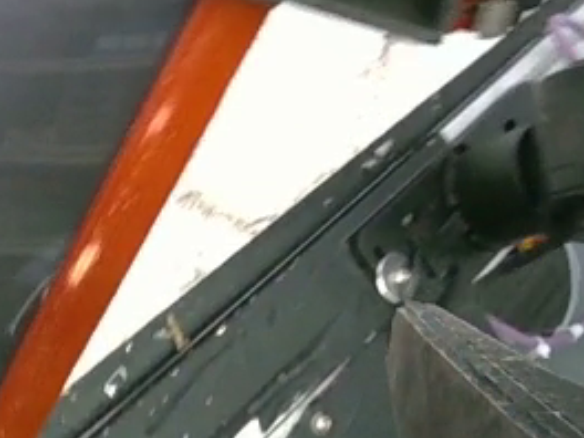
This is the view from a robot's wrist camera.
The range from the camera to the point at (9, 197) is 10 inches.
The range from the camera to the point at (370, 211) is 20 inches.
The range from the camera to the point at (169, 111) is 10 inches.
